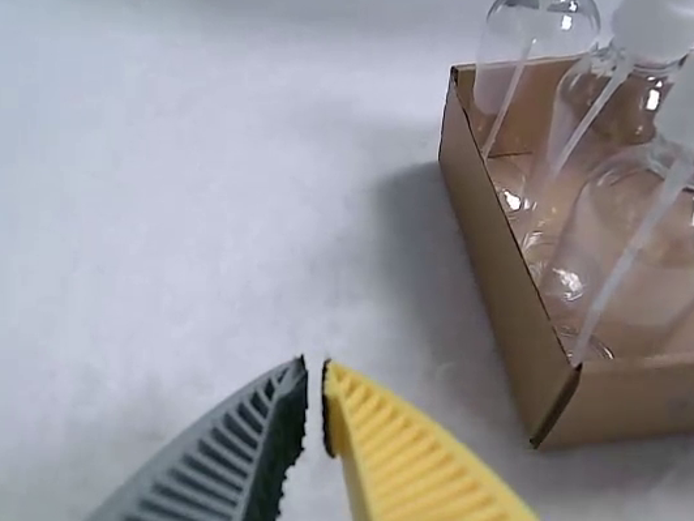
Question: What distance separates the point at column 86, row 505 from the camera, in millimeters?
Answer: 193 mm

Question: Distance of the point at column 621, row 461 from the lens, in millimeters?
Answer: 203 mm

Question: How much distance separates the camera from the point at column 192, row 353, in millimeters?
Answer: 227 mm

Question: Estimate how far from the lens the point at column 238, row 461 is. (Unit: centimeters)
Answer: 9.3 cm

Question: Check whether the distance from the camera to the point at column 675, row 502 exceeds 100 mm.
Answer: yes

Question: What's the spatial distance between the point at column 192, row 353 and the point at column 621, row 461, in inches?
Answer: 6.3 in

